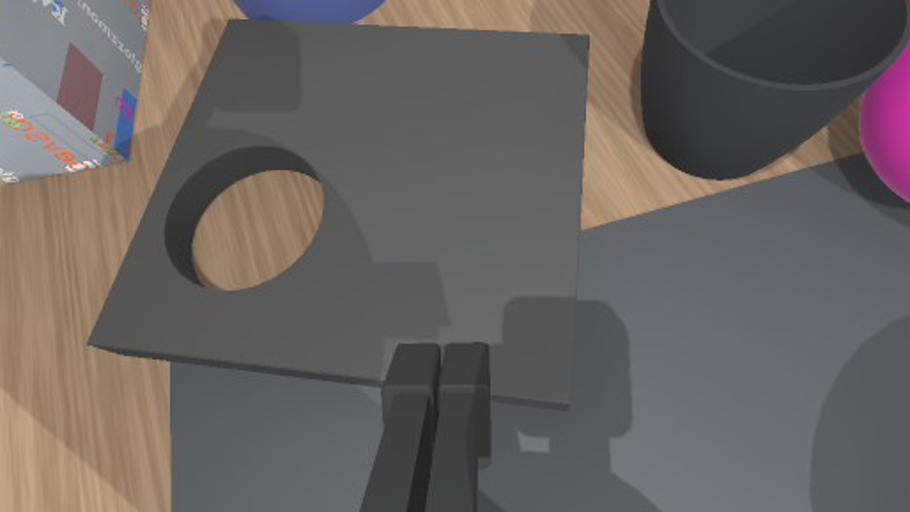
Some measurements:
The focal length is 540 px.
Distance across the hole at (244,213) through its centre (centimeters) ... 5.3
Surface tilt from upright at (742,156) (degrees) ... 10
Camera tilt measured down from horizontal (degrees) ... 68
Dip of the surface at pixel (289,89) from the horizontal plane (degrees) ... 0
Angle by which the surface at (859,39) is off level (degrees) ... 85
